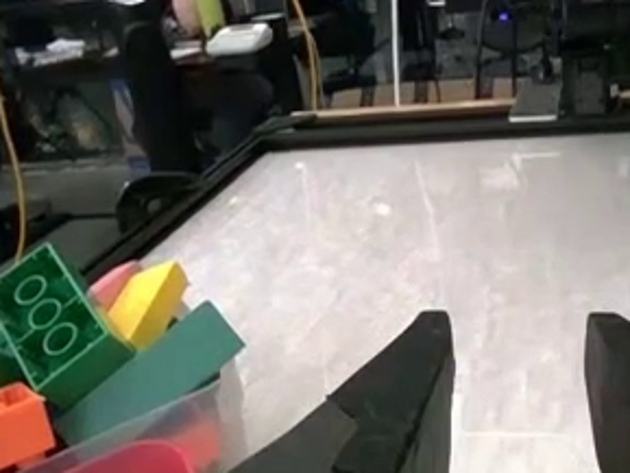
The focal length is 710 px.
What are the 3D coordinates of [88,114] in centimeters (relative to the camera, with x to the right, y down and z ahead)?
(-103.0, -57.0, 349.3)

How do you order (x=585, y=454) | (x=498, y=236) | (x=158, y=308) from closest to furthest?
(x=585, y=454) → (x=158, y=308) → (x=498, y=236)

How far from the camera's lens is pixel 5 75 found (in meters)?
2.56

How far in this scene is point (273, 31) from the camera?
2.15 m

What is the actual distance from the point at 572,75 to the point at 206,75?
162.4 centimetres

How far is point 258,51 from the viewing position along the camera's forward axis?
6.976ft

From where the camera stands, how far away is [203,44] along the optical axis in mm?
2178

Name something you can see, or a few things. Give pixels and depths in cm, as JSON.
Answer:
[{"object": "large green block", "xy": [57, 321], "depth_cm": 29.8}]

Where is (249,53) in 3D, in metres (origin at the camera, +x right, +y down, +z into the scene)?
(-0.181, -0.535, 2.112)

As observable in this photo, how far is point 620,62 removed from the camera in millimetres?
664

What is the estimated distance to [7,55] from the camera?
102.03 inches

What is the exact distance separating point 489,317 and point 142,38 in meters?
1.68

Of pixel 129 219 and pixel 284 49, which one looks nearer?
pixel 129 219

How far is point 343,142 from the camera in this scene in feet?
2.55

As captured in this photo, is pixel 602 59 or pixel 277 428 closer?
pixel 277 428

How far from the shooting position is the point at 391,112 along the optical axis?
80.6 cm

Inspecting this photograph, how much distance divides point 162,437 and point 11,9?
8.799 ft

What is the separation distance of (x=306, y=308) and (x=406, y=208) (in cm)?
15.5
